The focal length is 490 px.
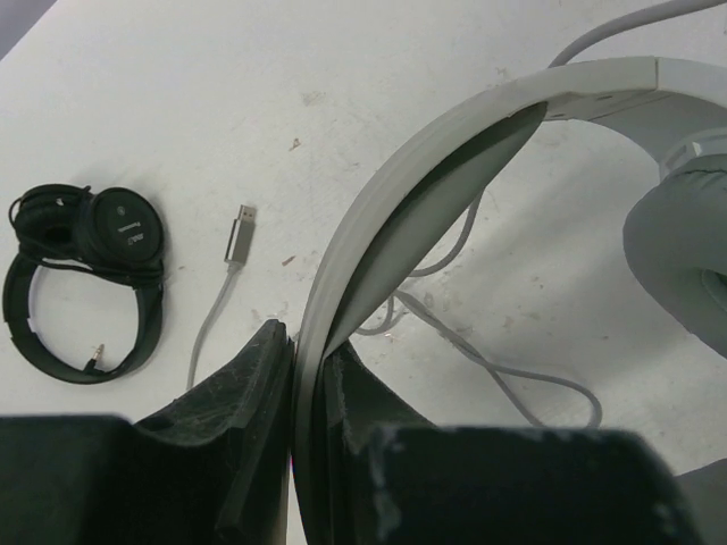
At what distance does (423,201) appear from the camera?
0.12 m

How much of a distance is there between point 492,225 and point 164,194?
10.70 inches

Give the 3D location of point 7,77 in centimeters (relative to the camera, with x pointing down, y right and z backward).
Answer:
(-19.6, -35.8, -46.5)

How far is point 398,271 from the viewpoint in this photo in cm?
12.3

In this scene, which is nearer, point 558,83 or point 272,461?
point 272,461

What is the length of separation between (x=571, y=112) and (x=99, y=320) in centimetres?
41.8

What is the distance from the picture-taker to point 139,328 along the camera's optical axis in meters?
0.38

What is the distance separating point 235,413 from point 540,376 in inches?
11.67

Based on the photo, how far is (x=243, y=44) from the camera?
1.323 ft

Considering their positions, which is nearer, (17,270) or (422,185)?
(422,185)

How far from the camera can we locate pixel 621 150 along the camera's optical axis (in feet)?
1.09

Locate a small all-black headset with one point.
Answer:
[90,278]

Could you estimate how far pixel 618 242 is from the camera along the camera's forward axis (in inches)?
13.04

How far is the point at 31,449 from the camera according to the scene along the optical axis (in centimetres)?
3.1

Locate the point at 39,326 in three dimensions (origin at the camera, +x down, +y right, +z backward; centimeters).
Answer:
(5.1, -30.6, -43.8)

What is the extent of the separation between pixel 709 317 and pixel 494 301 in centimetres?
18.8

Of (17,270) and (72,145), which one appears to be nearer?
(17,270)

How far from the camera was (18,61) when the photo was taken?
46.2cm
